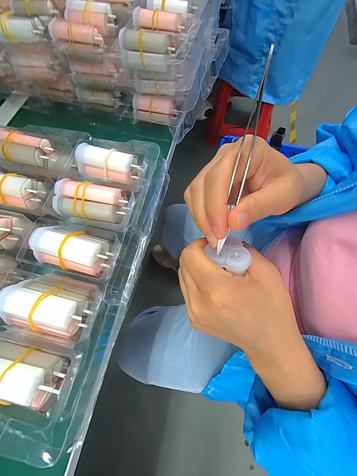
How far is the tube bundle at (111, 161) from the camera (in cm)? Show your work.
Edge pixels: (74, 155), (141, 170)
Physical size ≈ 7.6 cm
Size in pixels = √((141 - 74)² + (170 - 155)²) = 69 px
Focal length ≈ 190 px
Depth = focal length · physical size / size in pixels = 190 · 7.6 / 69 = 20.9 cm
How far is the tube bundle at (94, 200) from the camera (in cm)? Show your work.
Edge pixels: (53, 195), (126, 206)
Physical size ≈ 7.4 cm
Size in pixels = √((126 - 53)² + (206 - 195)²) = 74 px
Depth = focal length · physical size / size in pixels = 190 · 7.4 / 74 = 19.0 cm
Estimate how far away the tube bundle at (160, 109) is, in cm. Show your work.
Edge pixels: (132, 106), (182, 114)
Physical size ≈ 7.9 cm
Size in pixels = √((182 - 132)² + (114 - 106)²) = 51 px
Depth = focal length · physical size / size in pixels = 190 · 7.9 / 51 = 29.4 cm
